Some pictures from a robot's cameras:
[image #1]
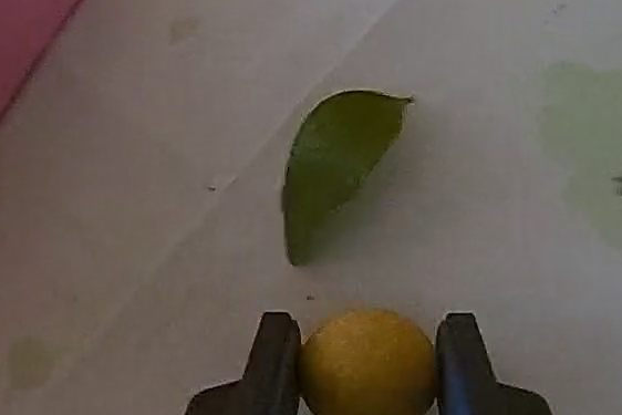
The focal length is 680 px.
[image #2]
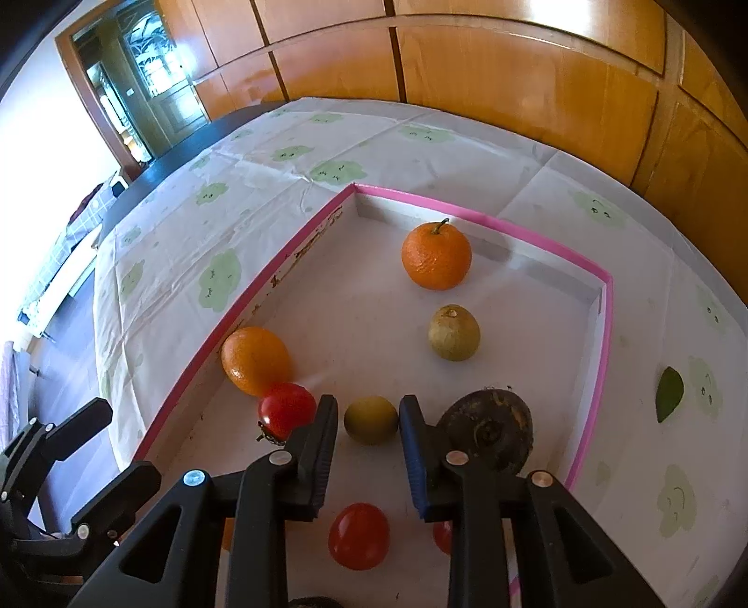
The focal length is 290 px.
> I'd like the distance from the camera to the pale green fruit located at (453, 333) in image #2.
0.131 m.
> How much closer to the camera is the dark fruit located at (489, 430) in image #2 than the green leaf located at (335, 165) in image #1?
0.033 m.
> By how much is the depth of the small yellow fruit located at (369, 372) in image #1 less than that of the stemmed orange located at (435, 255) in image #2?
0.032 m.
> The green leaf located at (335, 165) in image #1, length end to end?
0.035 m.
